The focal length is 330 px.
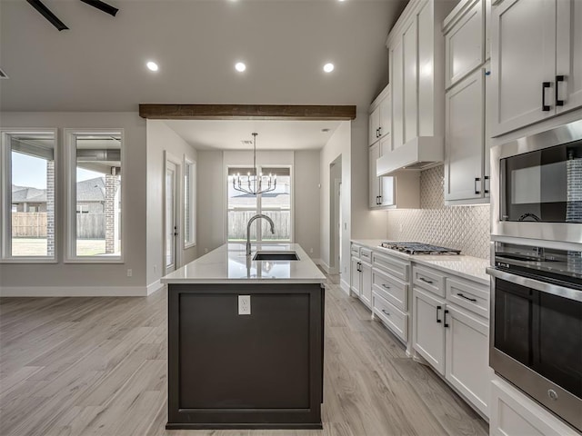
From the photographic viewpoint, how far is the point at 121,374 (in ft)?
8.81

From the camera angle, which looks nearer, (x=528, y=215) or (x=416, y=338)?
(x=528, y=215)

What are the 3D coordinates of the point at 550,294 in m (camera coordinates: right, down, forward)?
(1.04, 0.31, 1.31)

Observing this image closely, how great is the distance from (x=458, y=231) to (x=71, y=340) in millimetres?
4074

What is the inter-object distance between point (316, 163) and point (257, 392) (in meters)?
6.78

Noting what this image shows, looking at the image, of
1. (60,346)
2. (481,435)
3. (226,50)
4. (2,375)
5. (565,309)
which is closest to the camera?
(565,309)

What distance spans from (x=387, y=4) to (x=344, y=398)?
13.2ft

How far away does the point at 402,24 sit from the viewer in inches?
137

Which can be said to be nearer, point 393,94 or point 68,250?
point 393,94

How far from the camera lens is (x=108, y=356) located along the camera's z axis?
9.98ft

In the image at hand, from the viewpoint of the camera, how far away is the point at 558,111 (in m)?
1.30

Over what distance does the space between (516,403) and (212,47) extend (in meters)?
4.46

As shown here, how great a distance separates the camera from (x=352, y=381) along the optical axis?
257cm

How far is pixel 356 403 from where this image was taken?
7.42 ft

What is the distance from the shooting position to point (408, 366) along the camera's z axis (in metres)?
2.81

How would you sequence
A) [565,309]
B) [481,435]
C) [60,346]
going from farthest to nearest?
[60,346]
[481,435]
[565,309]

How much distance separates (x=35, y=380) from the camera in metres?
2.61

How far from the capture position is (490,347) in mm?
1706

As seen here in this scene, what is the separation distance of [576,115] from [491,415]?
1.48 metres

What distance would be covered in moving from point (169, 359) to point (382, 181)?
3.42 metres

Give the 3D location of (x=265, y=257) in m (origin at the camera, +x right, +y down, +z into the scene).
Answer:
(-0.27, 0.41, 3.43)

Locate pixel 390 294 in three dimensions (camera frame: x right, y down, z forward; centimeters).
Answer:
(103, 79, 338)

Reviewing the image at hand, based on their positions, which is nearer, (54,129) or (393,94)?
(393,94)
